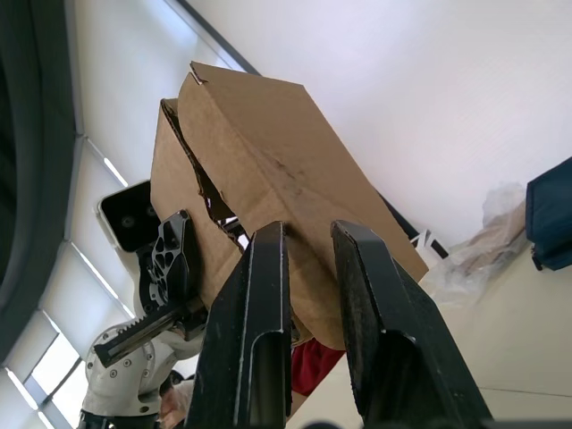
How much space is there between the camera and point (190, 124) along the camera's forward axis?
123mm

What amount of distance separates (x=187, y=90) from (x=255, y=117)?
0.03m

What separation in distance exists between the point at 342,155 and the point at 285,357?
0.349 ft

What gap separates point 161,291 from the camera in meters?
0.19

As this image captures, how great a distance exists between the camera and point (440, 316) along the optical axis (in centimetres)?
6.4

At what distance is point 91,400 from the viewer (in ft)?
0.84

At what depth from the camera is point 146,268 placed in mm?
199

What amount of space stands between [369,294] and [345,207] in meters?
0.06

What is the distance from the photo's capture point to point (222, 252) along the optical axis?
0.465 feet

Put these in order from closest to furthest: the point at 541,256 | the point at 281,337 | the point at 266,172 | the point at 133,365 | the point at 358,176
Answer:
the point at 281,337
the point at 266,172
the point at 358,176
the point at 133,365
the point at 541,256

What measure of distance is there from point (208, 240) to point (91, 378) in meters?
0.19

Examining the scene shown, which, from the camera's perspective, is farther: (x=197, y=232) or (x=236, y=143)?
(x=197, y=232)

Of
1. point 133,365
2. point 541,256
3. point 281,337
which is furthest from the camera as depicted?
point 541,256

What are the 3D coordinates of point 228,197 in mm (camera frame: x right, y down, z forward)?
(-20, -5, 121)

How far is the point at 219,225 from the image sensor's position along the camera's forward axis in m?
0.14

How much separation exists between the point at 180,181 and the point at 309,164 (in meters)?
0.06

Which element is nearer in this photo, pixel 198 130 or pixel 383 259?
pixel 383 259

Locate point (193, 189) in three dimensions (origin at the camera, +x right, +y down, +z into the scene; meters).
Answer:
(-0.037, -0.009, 0.138)

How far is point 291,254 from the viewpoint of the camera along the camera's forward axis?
10.5cm

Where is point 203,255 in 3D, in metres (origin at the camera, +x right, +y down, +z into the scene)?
(-0.037, 0.019, 0.156)

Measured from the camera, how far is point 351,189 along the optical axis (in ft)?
0.45

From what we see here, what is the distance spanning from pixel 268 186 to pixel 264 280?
4.3cm
